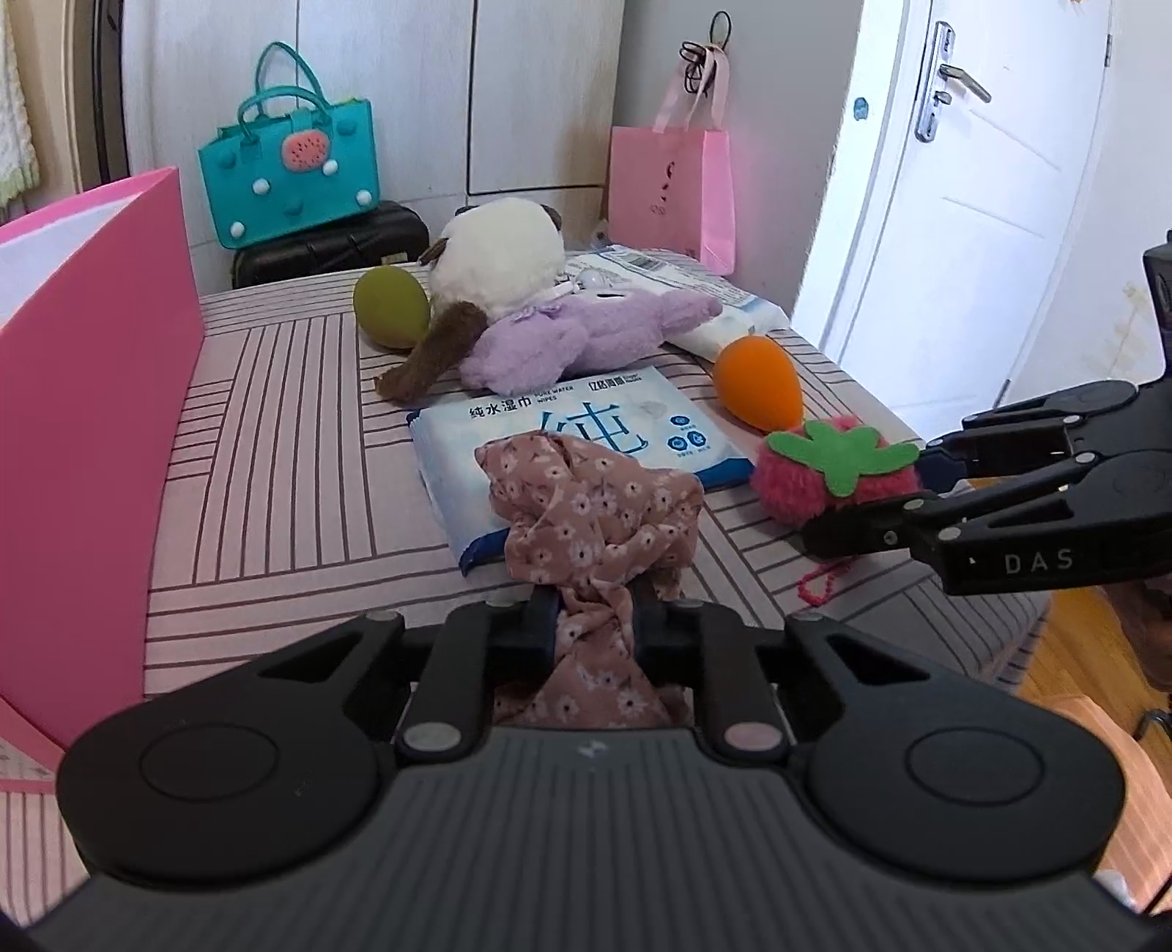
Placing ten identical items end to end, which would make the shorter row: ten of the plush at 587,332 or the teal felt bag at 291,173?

The plush.

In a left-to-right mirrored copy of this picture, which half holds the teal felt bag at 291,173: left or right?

Right.

